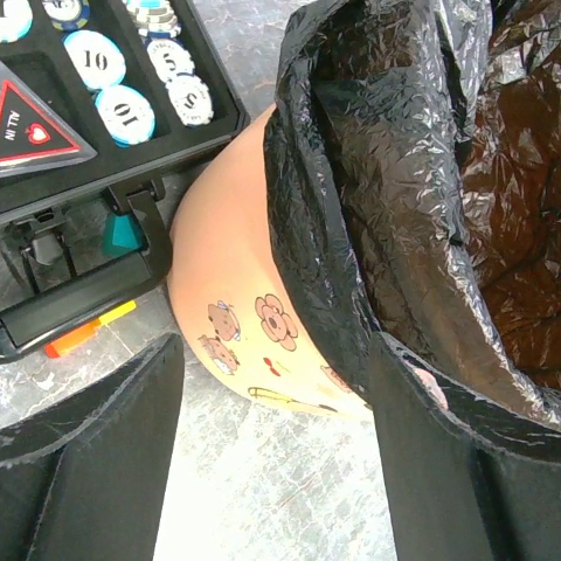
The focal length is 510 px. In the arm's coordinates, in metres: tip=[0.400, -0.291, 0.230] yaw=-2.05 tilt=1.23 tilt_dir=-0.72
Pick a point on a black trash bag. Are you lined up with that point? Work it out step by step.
Black trash bag: at (539, 314)
Spot straight below the gripper: (85, 387)
Gap right in the picture ≈ 0.226 m
Gap up in the picture ≈ 0.041 m
Picture right, in the arm's axes = (cos(yaw), sin(yaw)) = (cos(-2.05), sin(-2.05)) = (-0.461, -0.887)
Picture up, in the arm's axes = (-sin(yaw), cos(yaw)) = (0.887, -0.461)
Move = gap right × picture right + gap up × picture up = 0.226 × (-0.461, -0.887) + 0.041 × (0.887, -0.461) = (-0.068, -0.219) m
Goal = tip + move = (0.400, -0.291) + (-0.068, -0.219) = (0.332, -0.510) m
Length of the move = √((-0.068)² + (-0.219)²) = 0.229 m
Lined up (within 0.02 m)? 0.229 ≥ 0.02, so no
